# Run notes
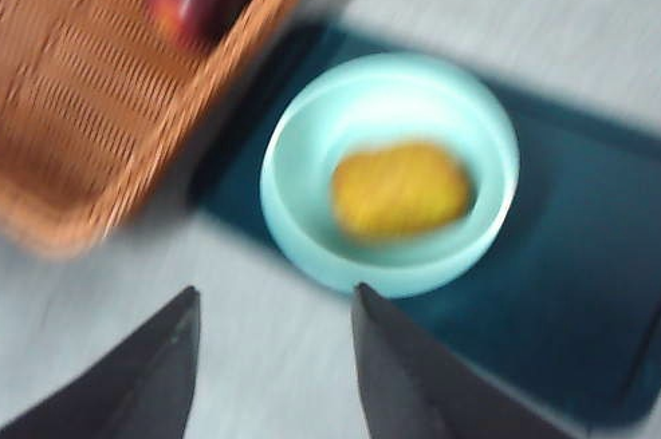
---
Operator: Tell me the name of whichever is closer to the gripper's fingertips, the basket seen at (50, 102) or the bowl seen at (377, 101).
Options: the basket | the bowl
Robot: the bowl
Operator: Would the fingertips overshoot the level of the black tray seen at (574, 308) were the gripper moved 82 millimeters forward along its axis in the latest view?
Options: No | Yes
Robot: No
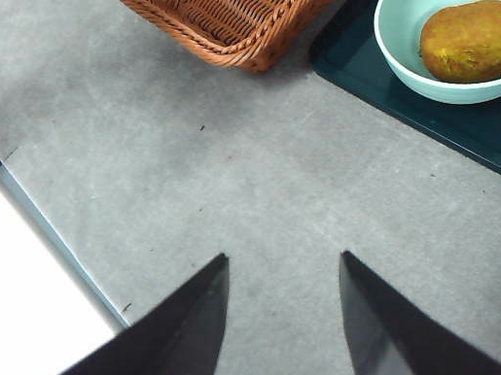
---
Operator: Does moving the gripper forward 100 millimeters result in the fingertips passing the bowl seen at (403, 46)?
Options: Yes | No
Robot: No
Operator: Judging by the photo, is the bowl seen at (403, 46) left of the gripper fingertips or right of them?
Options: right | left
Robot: right
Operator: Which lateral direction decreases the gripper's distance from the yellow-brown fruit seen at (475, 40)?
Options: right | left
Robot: right
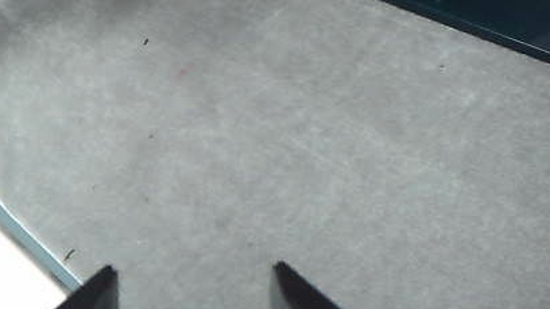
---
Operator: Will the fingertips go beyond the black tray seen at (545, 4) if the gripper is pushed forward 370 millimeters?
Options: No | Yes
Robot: Yes
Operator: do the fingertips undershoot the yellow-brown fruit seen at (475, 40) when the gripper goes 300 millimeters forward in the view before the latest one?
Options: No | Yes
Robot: No
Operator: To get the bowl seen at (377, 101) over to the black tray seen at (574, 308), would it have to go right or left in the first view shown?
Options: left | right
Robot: right
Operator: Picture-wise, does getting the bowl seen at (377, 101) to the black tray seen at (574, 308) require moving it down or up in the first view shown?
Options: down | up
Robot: down
